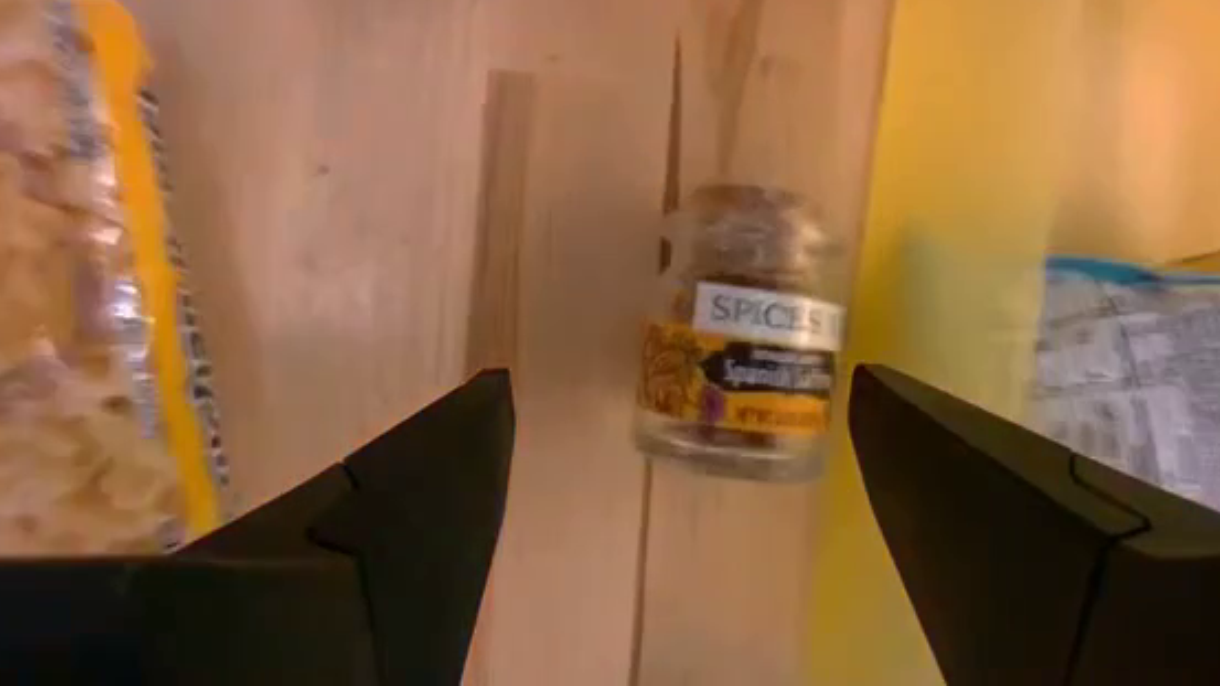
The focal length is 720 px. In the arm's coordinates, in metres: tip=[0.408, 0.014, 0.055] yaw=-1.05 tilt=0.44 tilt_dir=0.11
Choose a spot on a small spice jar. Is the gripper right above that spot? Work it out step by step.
Small spice jar: pixel (746, 320)
Spot straight below the gripper: (650, 383)
Offset right in the picture ~ 0.016 m
Offset up in the picture ~ 0.013 m
Picture right, in the arm's axes = (cos(yaw), sin(yaw)) = (cos(-1.05), sin(-1.05)) = (0.498, -0.867)
Picture up, in the arm's axes = (-sin(yaw), cos(yaw)) = (0.867, 0.498)
Move = offset right * picture right + offset up * picture up = 0.016 * (0.498, -0.867) + 0.013 * (0.867, 0.498) = (0.019, -0.007) m
Goal = tip + move = (0.408, 0.014) + (0.019, -0.007) = (0.427, 0.007) m
Length of the move = sqrt(0.019**2 + (-0.007)**2) = 0.02025 m
Lined up (within 0.02 m)? 0.02025 >= 0.02, so no
